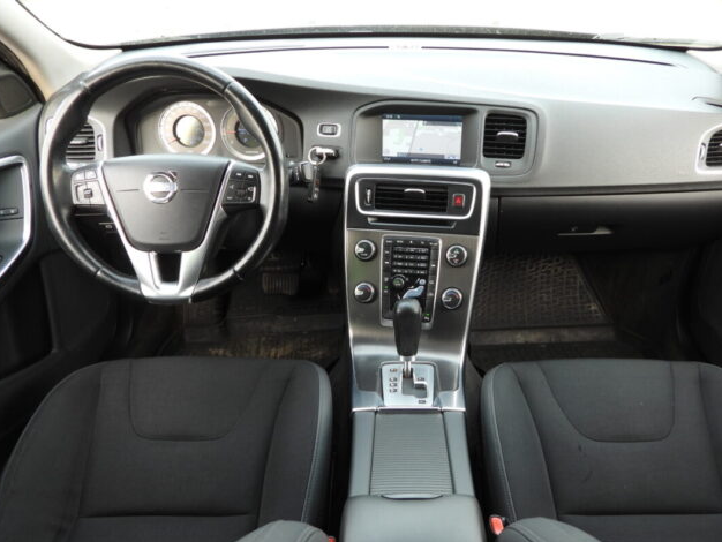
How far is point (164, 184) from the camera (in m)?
0.858
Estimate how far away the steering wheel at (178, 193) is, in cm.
90.5
